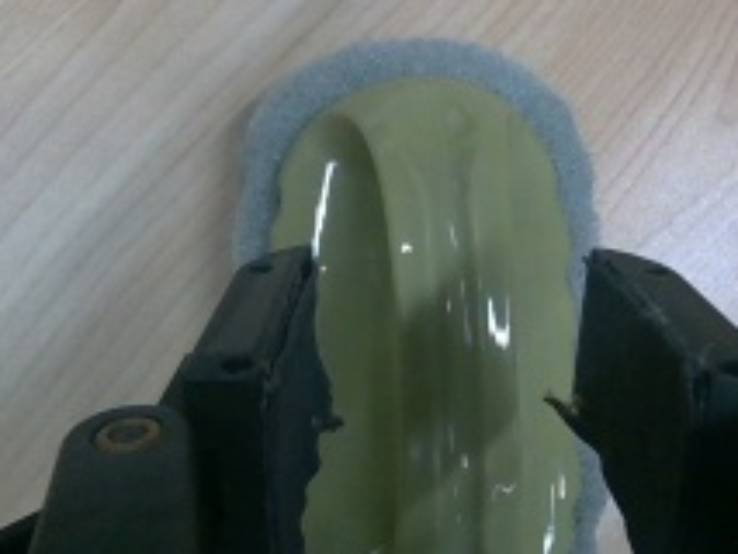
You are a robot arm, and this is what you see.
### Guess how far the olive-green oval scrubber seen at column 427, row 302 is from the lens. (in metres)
I'd say 0.136 metres.

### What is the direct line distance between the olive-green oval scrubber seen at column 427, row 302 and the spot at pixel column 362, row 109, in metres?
I get 0.040 metres.

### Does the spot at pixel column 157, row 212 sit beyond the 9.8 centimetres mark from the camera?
Yes.

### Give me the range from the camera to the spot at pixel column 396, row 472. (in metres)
Looks like 0.139 metres.

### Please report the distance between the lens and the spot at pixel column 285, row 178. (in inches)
Approximately 6.1 inches.

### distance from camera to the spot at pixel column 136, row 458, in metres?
Close to 0.069 metres.

